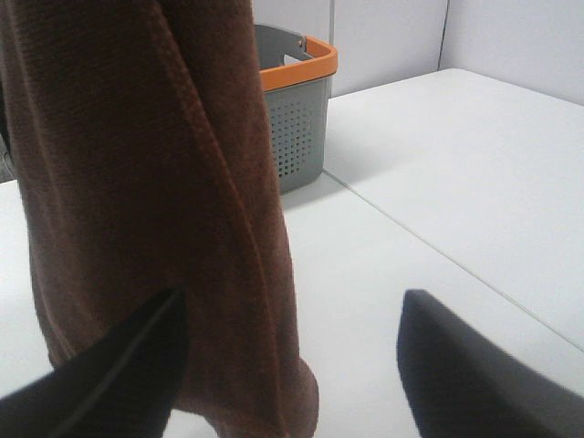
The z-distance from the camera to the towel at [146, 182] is 10.9cm.
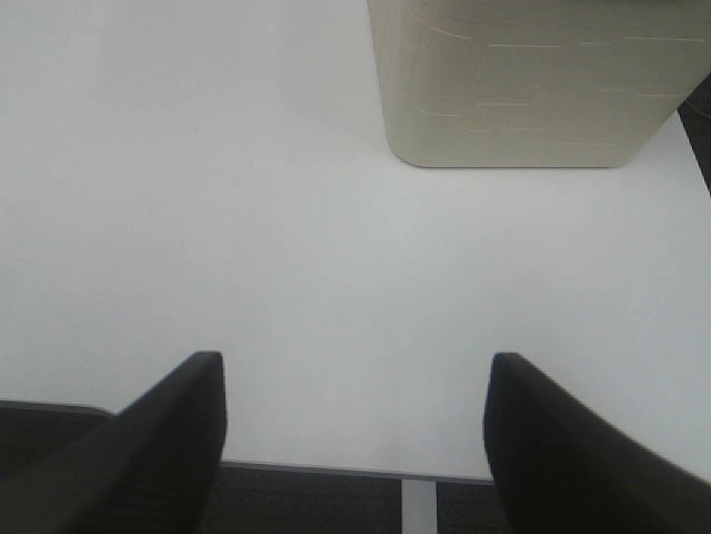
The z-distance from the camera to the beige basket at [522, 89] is 32.3cm.
